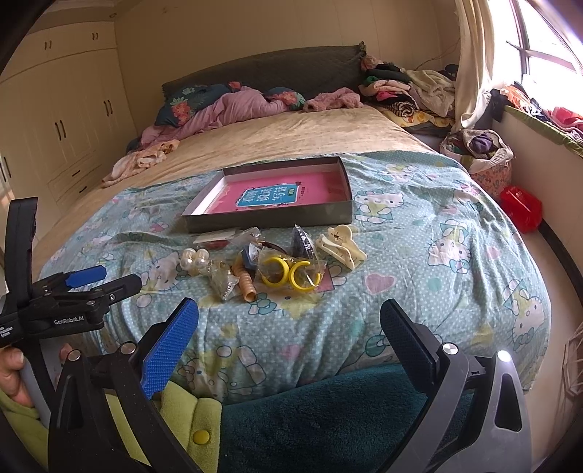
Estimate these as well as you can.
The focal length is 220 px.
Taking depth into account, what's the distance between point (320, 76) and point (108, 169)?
About 252.4 centimetres.
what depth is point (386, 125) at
About 89.0 centimetres.
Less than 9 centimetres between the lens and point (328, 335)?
No.
